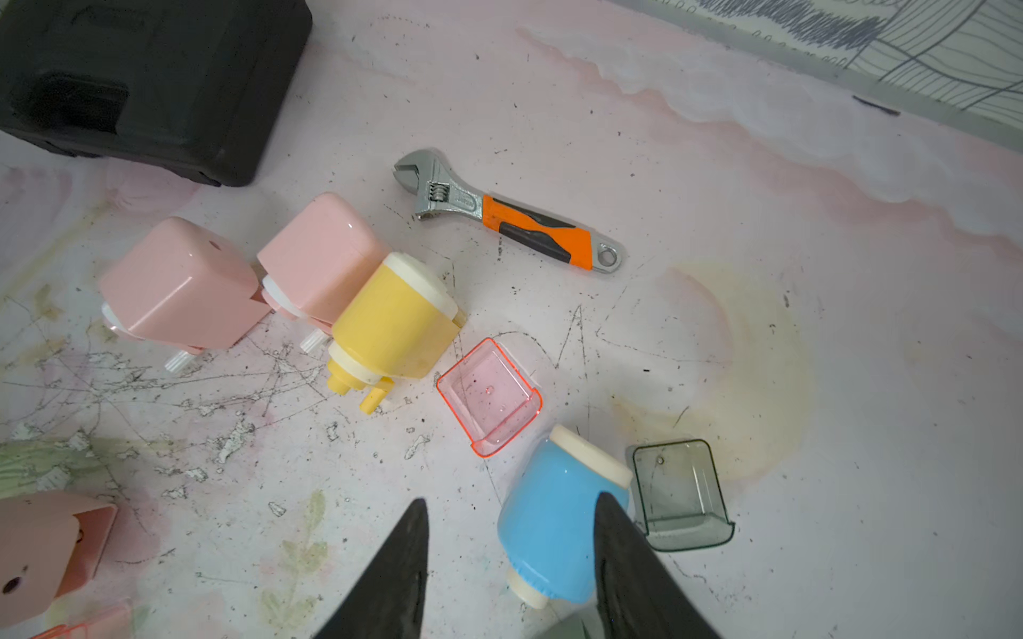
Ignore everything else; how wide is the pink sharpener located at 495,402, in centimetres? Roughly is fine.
6
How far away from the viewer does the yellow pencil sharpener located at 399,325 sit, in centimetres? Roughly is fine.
21
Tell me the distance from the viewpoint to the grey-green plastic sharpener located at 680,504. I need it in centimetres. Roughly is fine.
25
